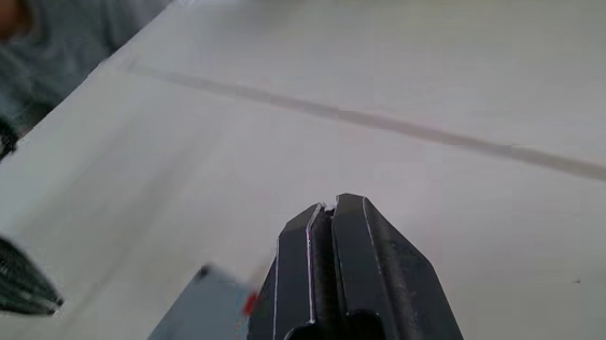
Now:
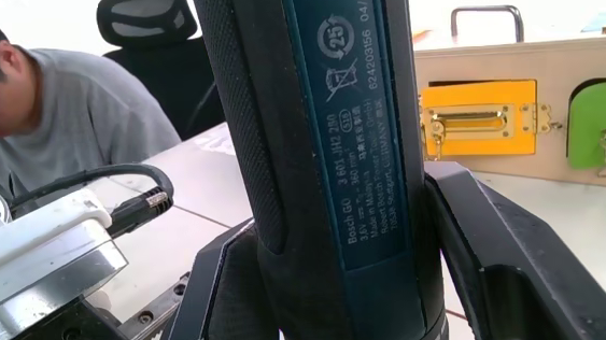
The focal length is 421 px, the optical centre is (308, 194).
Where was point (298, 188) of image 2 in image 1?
moved
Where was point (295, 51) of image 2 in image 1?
out of view
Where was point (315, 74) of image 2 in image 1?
out of view
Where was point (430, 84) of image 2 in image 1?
out of view
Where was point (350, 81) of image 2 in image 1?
out of view
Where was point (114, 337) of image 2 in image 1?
moved
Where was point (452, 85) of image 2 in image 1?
out of view
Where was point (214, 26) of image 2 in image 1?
moved
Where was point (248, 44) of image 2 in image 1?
moved
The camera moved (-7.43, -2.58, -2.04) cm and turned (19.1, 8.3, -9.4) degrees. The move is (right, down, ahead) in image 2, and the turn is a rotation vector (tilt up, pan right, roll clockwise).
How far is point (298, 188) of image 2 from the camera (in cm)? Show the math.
In image 1: it moved, so can't triangulate
Depth ≈ 6.8 cm
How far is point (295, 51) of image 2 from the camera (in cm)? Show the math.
In image 1: out of view, so can't triangulate
Depth ≈ 6.1 cm
